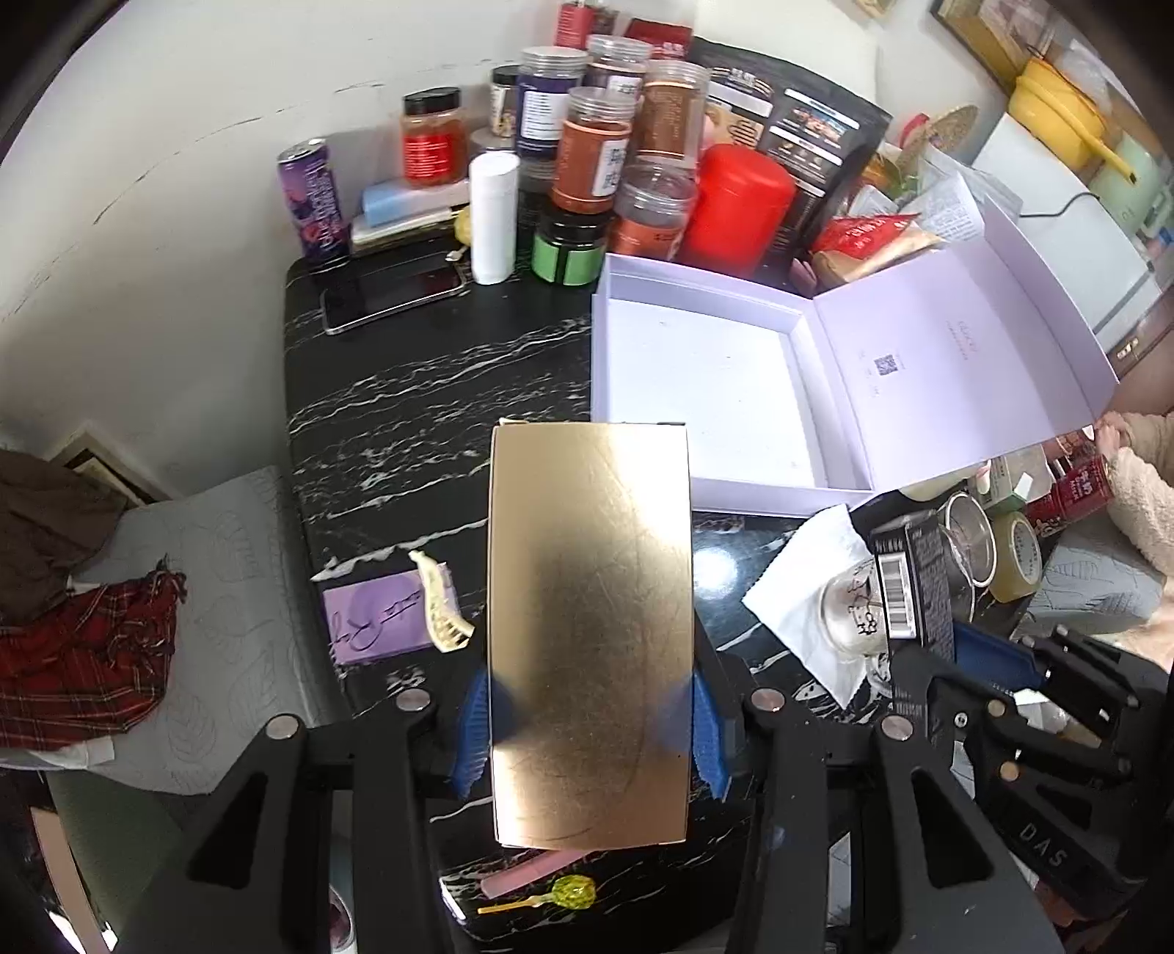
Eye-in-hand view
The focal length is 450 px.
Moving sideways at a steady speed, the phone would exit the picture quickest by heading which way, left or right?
Left
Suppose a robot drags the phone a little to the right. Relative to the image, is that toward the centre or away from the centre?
Toward the centre
